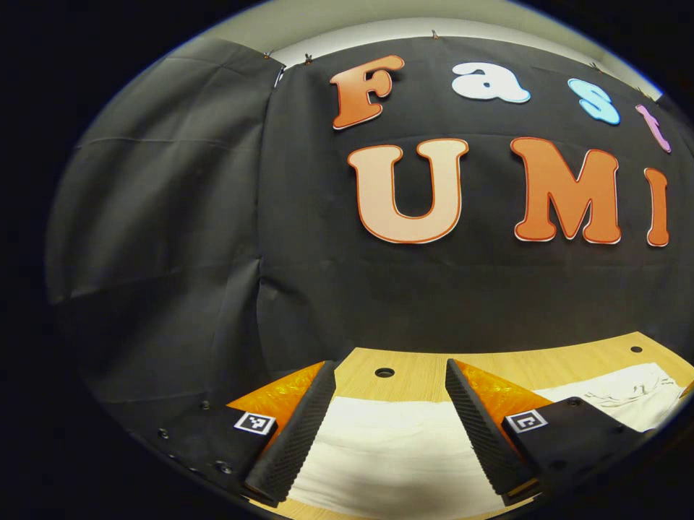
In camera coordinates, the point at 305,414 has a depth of 8.6 cm.
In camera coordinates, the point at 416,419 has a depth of 34.7 cm.
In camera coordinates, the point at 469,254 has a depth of 52.4 cm.
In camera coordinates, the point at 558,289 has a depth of 42.4 cm.
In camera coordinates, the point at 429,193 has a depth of 54.1 cm.
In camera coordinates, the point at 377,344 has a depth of 67.4 cm.
